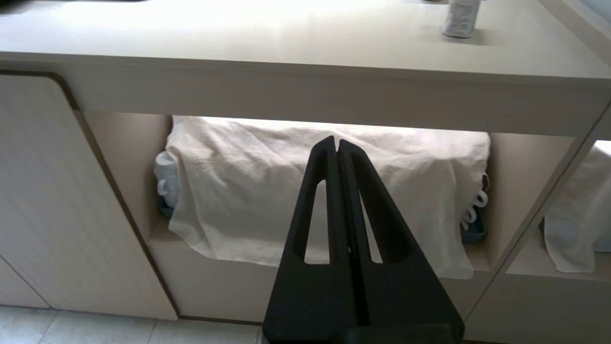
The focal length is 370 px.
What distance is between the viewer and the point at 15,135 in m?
0.65

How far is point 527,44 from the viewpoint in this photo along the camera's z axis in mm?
562

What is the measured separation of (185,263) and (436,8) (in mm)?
791

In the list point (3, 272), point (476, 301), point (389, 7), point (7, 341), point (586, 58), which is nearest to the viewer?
point (586, 58)

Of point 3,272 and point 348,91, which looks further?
point 3,272

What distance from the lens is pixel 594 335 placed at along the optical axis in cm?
99.6

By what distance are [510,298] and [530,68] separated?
634mm

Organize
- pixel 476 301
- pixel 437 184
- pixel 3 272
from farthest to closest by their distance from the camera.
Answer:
pixel 3 272, pixel 476 301, pixel 437 184

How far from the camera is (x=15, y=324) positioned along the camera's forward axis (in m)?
1.15

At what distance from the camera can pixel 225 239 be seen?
0.88 m

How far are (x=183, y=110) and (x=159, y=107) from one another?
3.8 centimetres

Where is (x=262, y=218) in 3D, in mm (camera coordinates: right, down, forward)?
(-102, 111, 885)

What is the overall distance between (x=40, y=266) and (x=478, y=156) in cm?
112.3

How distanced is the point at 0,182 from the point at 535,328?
4.362ft

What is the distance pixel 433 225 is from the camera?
2.676ft

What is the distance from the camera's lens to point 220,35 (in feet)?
1.89

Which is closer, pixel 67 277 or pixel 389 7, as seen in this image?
pixel 389 7

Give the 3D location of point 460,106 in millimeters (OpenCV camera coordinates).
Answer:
(225, -96, 537)

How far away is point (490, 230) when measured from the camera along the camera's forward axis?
2.785 feet

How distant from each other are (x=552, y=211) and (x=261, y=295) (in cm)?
75.7

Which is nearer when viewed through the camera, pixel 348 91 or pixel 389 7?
pixel 348 91

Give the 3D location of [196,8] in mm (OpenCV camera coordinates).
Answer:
(-196, -294, 664)

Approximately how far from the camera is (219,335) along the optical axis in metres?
1.13
